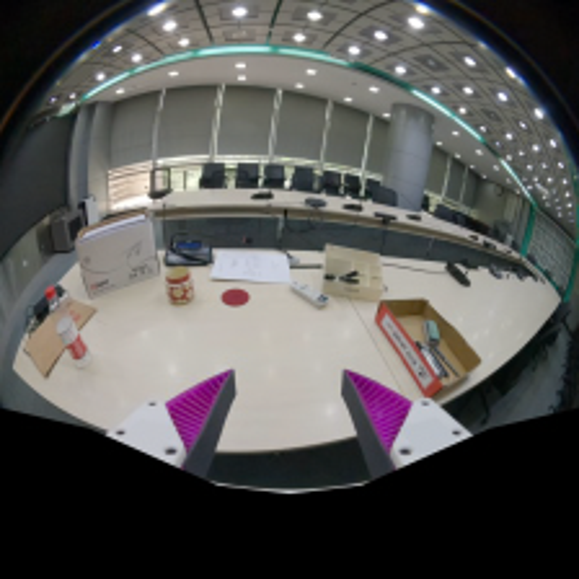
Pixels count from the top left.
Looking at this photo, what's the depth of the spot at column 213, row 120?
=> 12ft
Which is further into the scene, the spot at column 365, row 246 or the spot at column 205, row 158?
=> the spot at column 205, row 158
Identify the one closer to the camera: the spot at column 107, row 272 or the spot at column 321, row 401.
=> the spot at column 321, row 401
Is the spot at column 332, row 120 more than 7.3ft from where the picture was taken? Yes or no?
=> yes
